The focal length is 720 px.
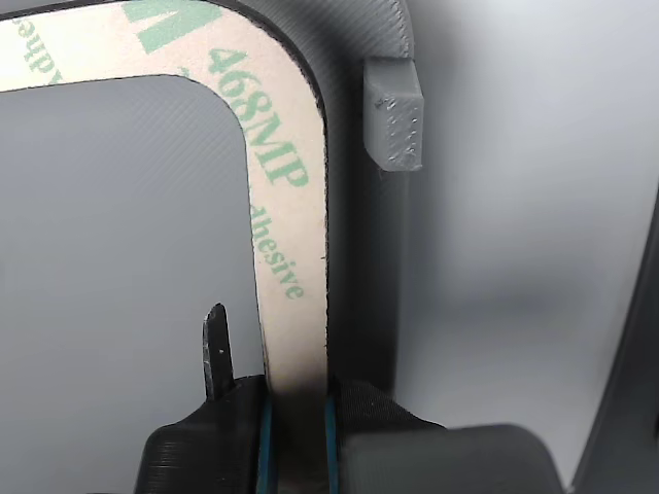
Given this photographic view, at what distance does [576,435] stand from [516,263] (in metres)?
0.084

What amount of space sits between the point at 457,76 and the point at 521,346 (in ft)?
0.301

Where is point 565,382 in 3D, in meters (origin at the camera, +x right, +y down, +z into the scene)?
(0.076, 0.041, 0.229)

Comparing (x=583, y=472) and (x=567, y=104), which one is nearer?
(x=567, y=104)

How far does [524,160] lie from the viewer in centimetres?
18.5

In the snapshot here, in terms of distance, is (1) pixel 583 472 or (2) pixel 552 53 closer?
(2) pixel 552 53

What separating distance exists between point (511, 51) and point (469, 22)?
0.014 meters

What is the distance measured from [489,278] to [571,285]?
0.027 m

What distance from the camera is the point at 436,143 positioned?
184mm

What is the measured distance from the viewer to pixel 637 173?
0.606 ft

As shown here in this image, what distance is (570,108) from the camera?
0.176 meters

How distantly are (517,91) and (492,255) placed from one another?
0.050m

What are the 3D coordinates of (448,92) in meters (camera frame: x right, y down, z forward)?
(0.027, -0.044, 0.176)

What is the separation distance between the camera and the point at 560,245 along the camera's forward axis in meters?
0.199

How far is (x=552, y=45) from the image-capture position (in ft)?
0.548

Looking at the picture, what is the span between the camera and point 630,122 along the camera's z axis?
0.580ft

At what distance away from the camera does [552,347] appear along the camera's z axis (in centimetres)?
22.0

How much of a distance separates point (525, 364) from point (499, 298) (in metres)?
0.029

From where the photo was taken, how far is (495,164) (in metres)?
0.186

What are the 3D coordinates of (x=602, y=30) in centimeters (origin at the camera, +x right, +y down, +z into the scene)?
(6.8, -6.1, 16.3)
